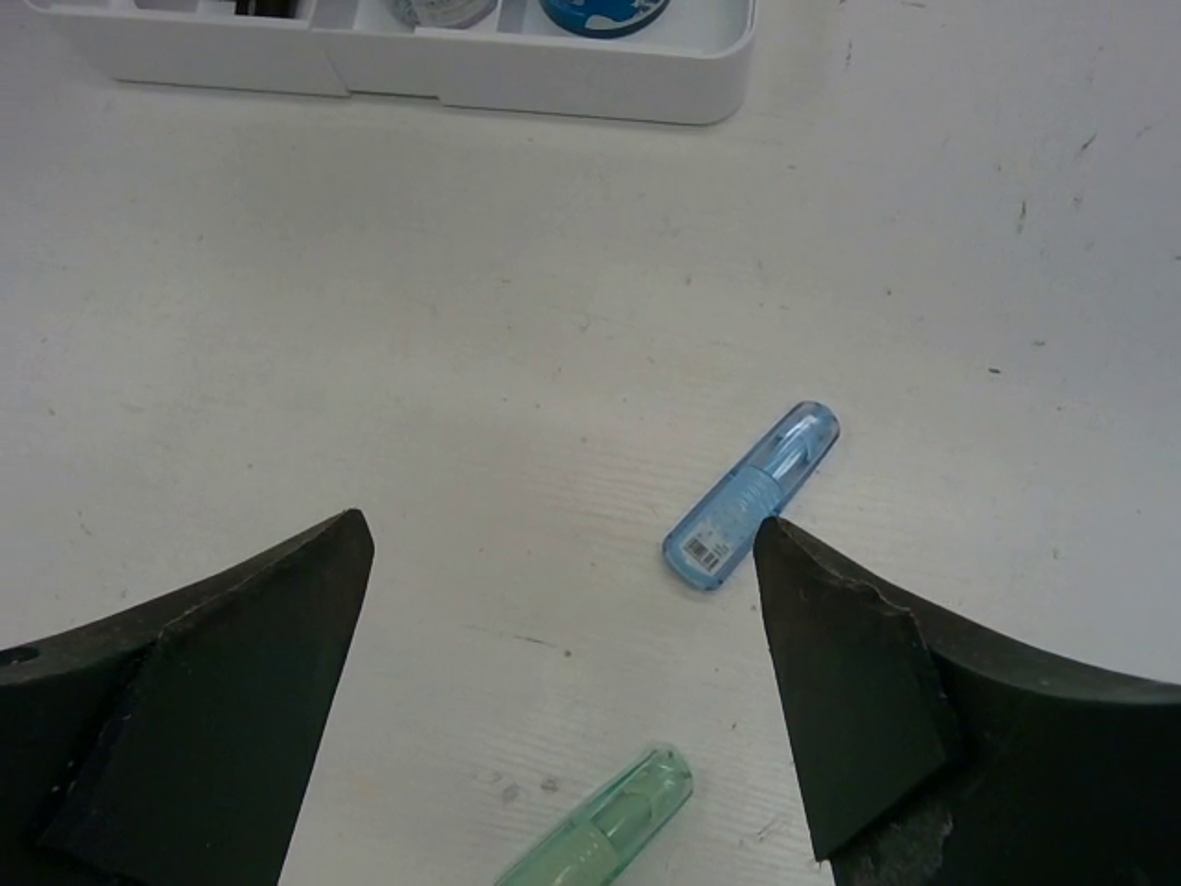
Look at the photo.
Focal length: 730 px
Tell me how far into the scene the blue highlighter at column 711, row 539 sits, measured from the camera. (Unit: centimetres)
26.6 cm
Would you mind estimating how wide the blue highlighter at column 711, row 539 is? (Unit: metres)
0.023 m
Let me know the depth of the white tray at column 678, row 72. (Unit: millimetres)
286 mm
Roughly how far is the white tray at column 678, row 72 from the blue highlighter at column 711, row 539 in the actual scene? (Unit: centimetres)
18.5 cm
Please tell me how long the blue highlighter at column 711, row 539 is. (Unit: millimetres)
85 mm
